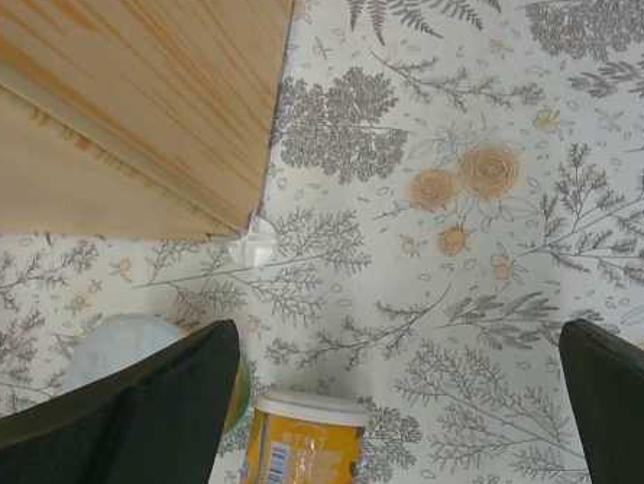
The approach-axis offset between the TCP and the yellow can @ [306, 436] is 1.5 inches.
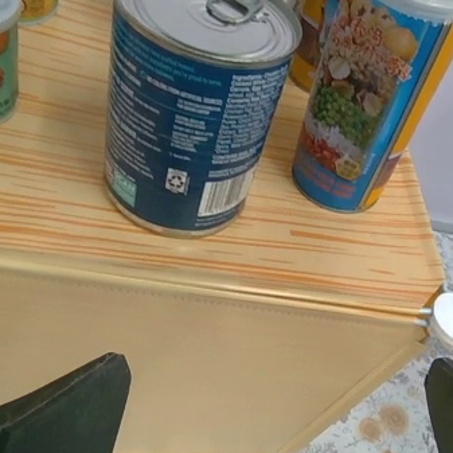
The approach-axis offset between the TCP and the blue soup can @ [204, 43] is 5.4 inches.
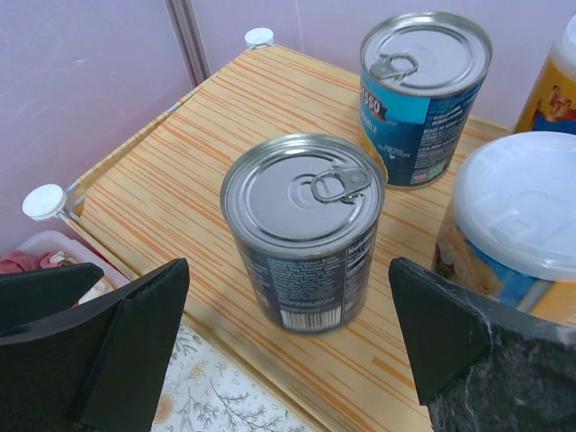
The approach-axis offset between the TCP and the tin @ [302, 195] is 1.8 inches.
